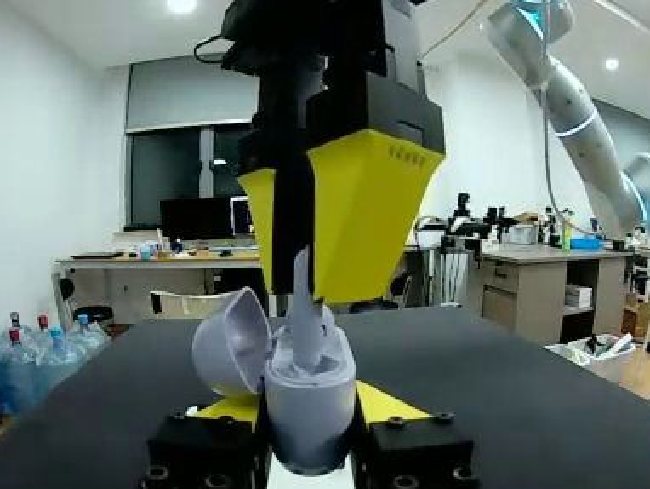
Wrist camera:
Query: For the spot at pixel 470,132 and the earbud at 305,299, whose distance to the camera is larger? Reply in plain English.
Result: For the spot at pixel 470,132 versus the earbud at 305,299, the deeper object is the spot at pixel 470,132.
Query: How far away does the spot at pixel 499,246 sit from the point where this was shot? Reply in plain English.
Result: The range from the camera to the spot at pixel 499,246 is 2.1m.
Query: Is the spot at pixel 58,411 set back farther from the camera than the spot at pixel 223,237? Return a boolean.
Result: False
